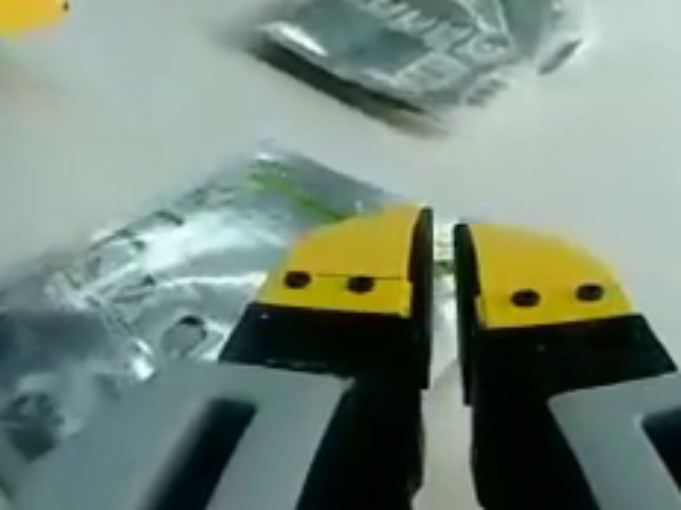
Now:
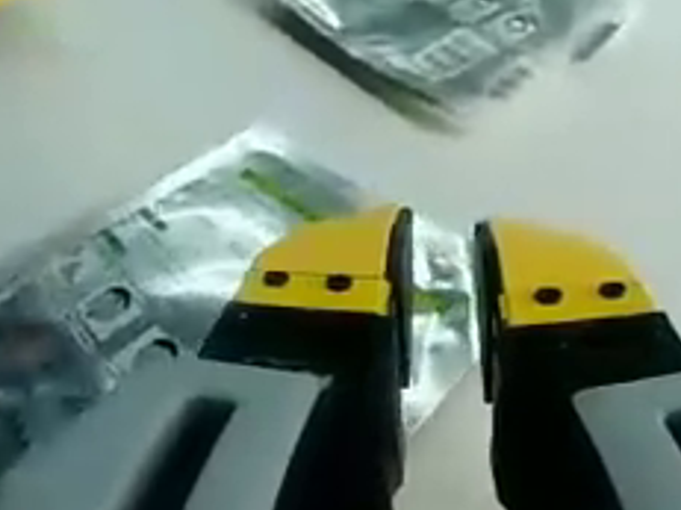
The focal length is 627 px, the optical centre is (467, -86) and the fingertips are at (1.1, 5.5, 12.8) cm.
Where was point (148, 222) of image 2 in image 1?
[166, 220]
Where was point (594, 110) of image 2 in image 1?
[565, 113]
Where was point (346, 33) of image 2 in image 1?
[331, 59]
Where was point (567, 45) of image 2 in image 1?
[535, 61]
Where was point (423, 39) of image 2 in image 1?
[402, 61]
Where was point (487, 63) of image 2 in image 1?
[463, 78]
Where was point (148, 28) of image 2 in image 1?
[143, 65]
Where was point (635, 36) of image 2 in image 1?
[596, 53]
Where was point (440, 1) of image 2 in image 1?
[414, 31]
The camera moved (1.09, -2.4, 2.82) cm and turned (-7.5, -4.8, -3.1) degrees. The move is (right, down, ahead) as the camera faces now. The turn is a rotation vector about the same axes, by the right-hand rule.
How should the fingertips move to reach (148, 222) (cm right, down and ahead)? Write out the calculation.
In image 1: (166, 220)
Lens distortion: large, but it mostly cancels out here
Without the rotation = (166, 220) rotated by (7.5, 4.8, 3.1) degrees = (229, 102)
Disparity in y = 102 - 222 = -120 px
Pixels from centre = 102 - (-86) = 188 px
Depth = (focal length · move down - pixels from centre · move ahead) / disparity = (627 · (-2.4) - 188 · 2.82) / (-120) = (-1504.8 - 530.16) / (-120) = -2034.96 / (-120) = 17.0 cm
Right of the camera ≈ -10.6 cm
Down from the camera ≈ 10.3 cm
Offset = (right, down, depth) - fingertips = (-10.6, 10.3, 17.0) - (1.1, 5.5, 12.8) = (-11.7, 4.8, 4.2) cm
Between the fingers? no
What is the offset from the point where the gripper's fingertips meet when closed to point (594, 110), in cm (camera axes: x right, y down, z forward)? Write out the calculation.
In image 1: (565, 113)
Lens distortion: small
Without the rotation = (565, 113) rotated by (7.5, 4.8, 3.1) degrees = (607, 34)
Disparity in y = 34 - 110 = -76 px
Pixels from centre = 34 - (-86) = 120 px
Depth = (focal length · move down - pixels from centre · move ahead) / disparity = (627 · (-2.4) - 120 · 2.82) / (-76) = (-1504.8 - 338.4) / (-76) = -1843.2 / (-76) = 24.3 cm
Right of the camera ≈ 5.1 cm
Down from the camera ≈ 8.0 cm
Offset = (right, down, depth) - fingertips = (5.1, 8.0, 24.3) - (1.1, 5.5, 12.8) = (4.0, 2.5, 11.5) cm
Between the fingers? no
